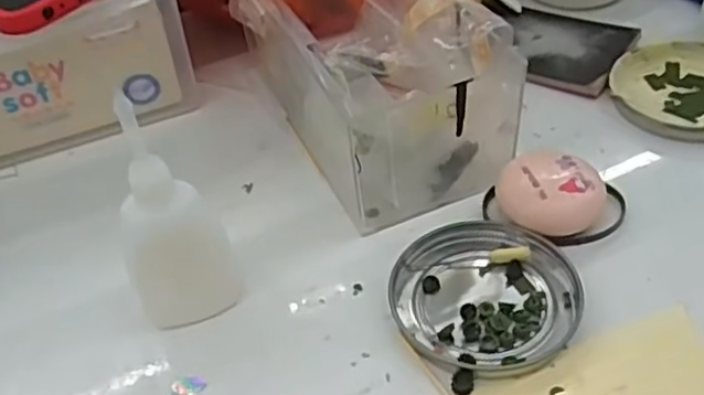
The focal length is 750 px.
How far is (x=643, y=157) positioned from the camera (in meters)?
0.379

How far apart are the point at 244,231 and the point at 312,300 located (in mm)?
60

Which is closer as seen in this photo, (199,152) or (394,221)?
(394,221)

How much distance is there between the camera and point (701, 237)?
1.112 ft

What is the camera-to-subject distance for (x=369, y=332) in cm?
31.9

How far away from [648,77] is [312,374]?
0.262 m

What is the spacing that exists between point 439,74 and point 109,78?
0.602 ft

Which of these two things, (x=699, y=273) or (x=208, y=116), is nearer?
(x=699, y=273)

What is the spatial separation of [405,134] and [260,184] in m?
0.100

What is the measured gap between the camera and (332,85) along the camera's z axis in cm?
37.4

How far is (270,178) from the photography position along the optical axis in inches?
15.66

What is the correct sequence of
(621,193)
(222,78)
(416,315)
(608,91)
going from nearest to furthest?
(416,315), (621,193), (608,91), (222,78)

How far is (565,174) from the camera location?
1.125 ft

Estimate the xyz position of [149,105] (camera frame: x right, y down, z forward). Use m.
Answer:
(-0.118, -0.054, 0.437)

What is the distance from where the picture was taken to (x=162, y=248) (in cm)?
30.3

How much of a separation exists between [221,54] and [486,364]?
0.275 meters

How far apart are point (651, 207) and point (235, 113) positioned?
235 mm

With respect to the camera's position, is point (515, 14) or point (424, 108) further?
point (515, 14)

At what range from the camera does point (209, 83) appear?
18.26 inches

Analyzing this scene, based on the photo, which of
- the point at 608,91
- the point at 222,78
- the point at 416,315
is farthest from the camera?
the point at 222,78

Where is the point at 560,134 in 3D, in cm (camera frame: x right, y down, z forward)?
(11.2, -3.4, 40.1)

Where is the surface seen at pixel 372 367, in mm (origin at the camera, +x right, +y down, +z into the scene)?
(8, 70, 306)

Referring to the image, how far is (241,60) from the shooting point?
1.554 ft
